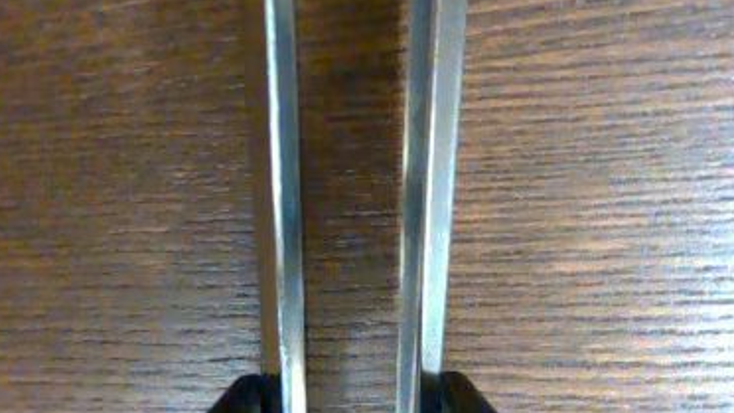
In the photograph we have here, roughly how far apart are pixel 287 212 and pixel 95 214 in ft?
0.10

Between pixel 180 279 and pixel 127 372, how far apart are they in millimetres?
20

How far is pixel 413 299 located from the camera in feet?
0.31

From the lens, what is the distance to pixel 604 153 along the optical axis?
0.283 feet

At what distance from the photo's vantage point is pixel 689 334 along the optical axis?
0.10m

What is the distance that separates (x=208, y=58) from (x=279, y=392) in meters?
0.05

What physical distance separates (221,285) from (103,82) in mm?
34

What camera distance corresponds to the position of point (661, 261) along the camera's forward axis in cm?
9.2

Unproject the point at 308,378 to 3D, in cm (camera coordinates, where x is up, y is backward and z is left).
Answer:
(-2.7, -10.0, 0.9)

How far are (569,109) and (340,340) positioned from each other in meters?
0.05

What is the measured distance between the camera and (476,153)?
87 mm

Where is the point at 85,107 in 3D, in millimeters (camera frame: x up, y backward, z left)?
(14, -87, 39)

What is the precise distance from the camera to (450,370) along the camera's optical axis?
9.9 centimetres

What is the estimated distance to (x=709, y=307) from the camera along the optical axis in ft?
0.31

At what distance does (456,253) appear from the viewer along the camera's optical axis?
0.304 feet

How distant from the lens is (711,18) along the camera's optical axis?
7.9cm

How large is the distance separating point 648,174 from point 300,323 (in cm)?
5.3

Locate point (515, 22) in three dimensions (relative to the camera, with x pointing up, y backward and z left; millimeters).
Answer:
(23, -81, -19)
